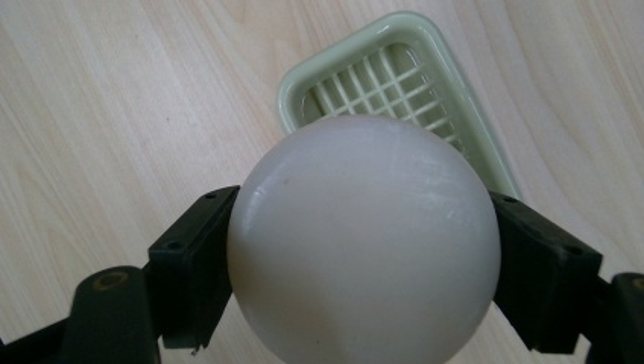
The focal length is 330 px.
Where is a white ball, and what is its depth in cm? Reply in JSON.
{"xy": [365, 251], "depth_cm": 7.2}
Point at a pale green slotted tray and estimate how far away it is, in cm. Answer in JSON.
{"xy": [385, 73], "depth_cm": 16.9}
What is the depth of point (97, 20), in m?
0.191
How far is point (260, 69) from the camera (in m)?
0.187
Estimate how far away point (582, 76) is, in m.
0.175
